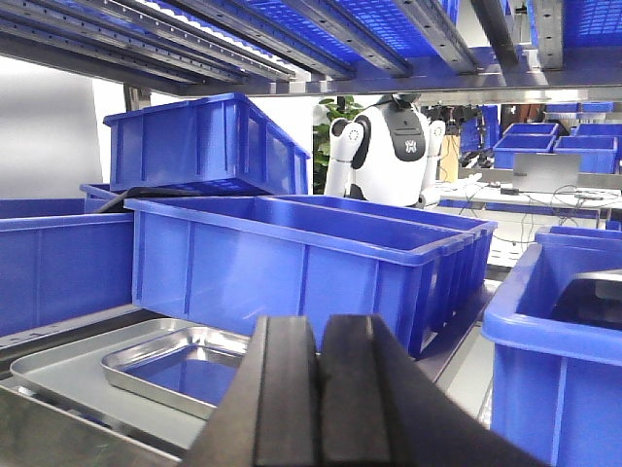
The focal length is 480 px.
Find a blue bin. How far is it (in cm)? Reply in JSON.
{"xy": [215, 145], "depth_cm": 103.9}
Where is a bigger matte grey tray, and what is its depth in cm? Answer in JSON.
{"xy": [65, 374], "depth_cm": 55.1}
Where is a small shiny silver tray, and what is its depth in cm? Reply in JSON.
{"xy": [185, 369], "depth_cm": 60.7}
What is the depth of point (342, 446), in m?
0.076
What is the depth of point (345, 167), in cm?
185.0
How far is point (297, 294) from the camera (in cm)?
62.5
